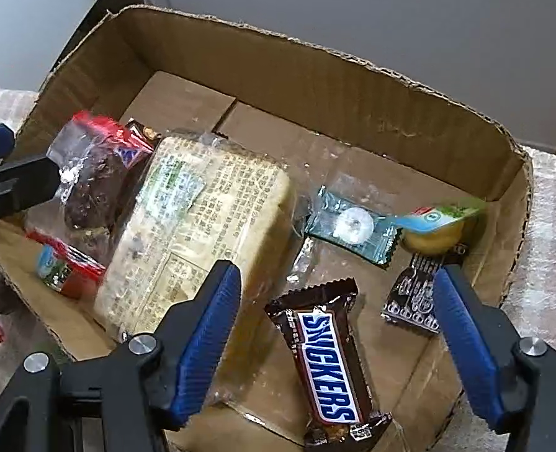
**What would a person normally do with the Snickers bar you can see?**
Eat it as a snack

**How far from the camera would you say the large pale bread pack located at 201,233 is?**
165mm

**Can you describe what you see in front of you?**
I see an open cardboard box holding a Snickers bar, a large pale wrapped pack and several small wrapped items, with dark gripper fingers reaching in over it.

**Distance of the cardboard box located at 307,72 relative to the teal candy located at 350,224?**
77mm

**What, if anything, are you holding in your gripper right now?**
Nothing, the gripper is empty

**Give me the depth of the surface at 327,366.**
153mm

